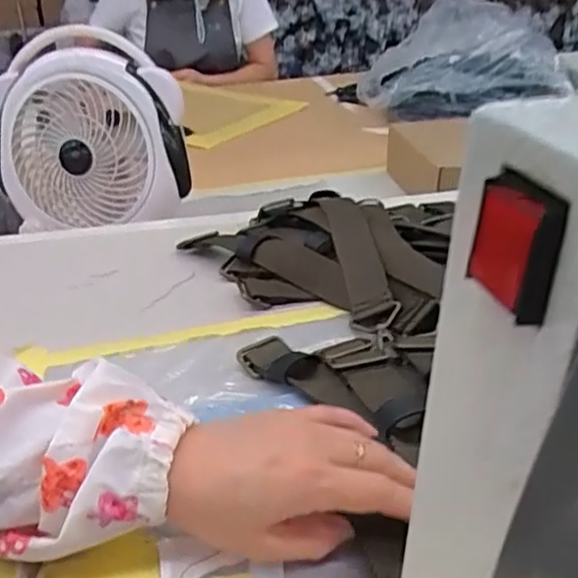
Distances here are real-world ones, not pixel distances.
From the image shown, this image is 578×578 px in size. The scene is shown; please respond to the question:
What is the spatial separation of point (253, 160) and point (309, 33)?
4.273ft

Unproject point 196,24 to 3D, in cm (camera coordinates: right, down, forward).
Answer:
(-21.7, -60.3, 157.3)

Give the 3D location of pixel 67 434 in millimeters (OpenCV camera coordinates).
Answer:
(-100, 66, 283)

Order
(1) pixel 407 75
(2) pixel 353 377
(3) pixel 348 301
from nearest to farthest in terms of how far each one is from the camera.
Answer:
(2) pixel 353 377 → (3) pixel 348 301 → (1) pixel 407 75

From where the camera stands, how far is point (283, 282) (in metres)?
0.58

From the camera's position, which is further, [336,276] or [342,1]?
[342,1]

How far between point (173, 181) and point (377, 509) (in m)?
0.58

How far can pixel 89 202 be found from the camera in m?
0.80

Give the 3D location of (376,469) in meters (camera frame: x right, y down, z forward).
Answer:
(0.042, 0.086, 0.306)

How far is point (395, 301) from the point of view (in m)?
0.52

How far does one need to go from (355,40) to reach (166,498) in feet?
7.56

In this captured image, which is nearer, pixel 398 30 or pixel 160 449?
pixel 160 449

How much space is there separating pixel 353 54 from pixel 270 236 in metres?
1.89

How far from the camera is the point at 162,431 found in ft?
0.98

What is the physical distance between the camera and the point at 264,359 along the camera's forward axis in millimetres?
473

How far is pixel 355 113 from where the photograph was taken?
143.5 centimetres

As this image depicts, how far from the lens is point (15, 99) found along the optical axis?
0.79 metres

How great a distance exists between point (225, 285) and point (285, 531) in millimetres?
324

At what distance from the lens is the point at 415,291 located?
0.53m

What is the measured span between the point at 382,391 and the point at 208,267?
0.27 meters

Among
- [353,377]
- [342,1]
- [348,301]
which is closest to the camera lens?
[353,377]

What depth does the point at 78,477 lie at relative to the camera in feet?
0.92
